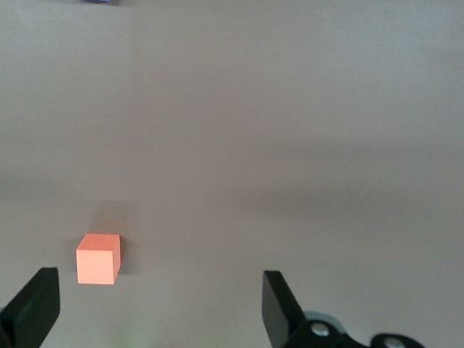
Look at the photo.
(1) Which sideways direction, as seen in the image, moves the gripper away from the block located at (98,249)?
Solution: Right
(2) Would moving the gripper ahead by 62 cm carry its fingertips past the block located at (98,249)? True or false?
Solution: True
